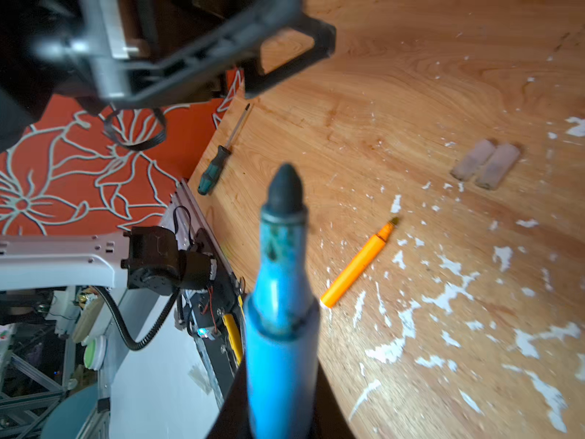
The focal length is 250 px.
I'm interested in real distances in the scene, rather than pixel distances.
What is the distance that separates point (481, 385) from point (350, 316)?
0.371ft

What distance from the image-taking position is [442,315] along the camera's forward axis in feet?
0.741

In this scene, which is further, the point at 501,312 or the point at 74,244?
the point at 74,244

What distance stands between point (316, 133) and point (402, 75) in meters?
0.128

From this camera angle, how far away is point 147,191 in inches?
24.73

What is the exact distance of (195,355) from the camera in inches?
16.90

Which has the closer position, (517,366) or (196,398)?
(517,366)

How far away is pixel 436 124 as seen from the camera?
10.56 inches

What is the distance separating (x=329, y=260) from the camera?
31.0 cm

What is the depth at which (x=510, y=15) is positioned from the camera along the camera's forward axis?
0.817ft

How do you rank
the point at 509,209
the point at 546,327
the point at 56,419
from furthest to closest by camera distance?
the point at 56,419
the point at 509,209
the point at 546,327

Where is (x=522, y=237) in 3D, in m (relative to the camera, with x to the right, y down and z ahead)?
(0.181, 0.013, 0.206)

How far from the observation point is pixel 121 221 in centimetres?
63.1

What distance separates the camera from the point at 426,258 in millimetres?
244

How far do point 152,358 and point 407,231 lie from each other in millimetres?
565

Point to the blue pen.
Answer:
(281,304)

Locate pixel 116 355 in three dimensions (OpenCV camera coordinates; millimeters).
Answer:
(-474, 342, 646)

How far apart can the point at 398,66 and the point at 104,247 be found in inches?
17.65

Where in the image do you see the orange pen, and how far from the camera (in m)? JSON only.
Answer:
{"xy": [358, 262], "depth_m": 0.272}
